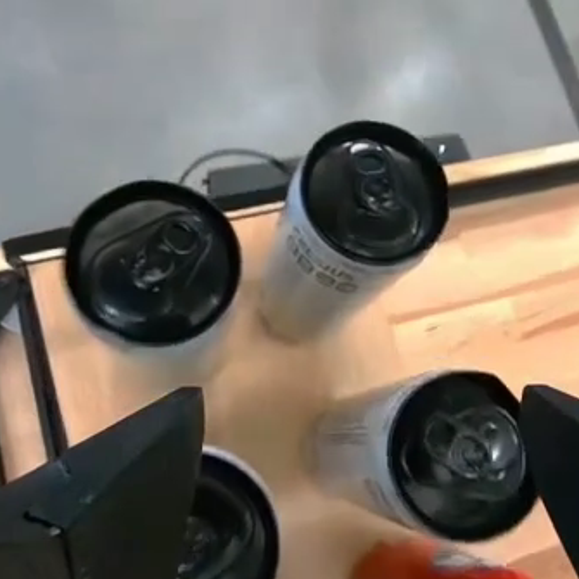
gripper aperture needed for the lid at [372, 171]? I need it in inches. 2.1in.
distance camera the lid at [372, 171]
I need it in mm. 196mm.
